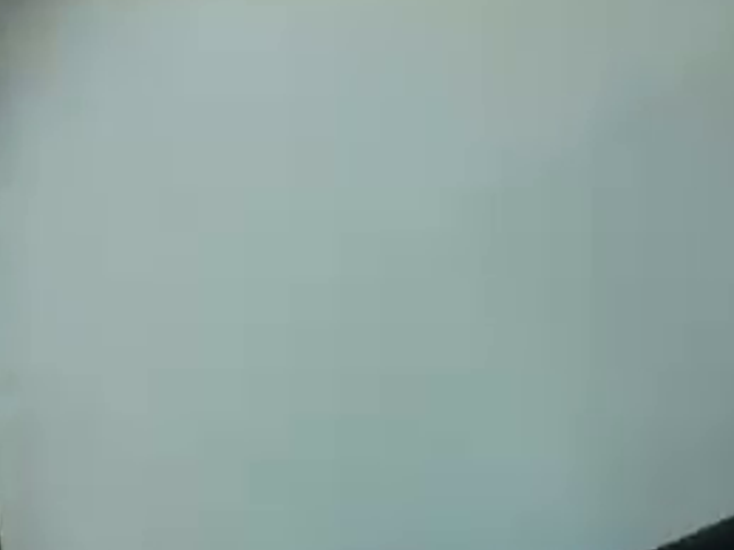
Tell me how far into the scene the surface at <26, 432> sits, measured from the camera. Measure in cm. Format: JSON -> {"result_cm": 94}
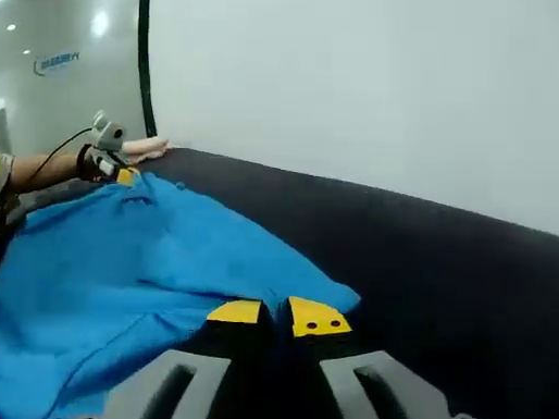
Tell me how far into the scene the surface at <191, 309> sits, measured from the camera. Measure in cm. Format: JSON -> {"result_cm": 12}
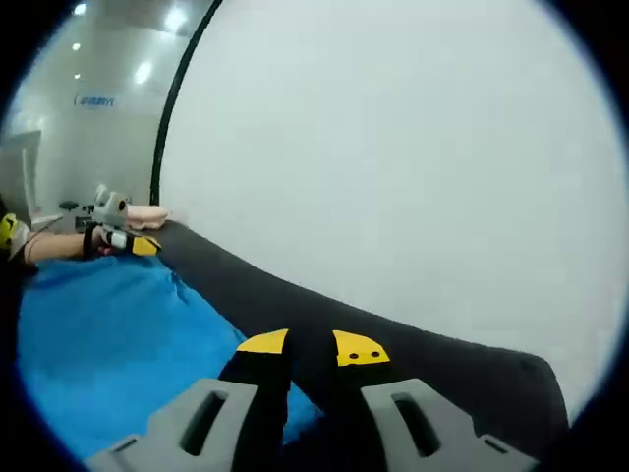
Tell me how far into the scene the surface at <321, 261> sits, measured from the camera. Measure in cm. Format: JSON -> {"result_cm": 34}
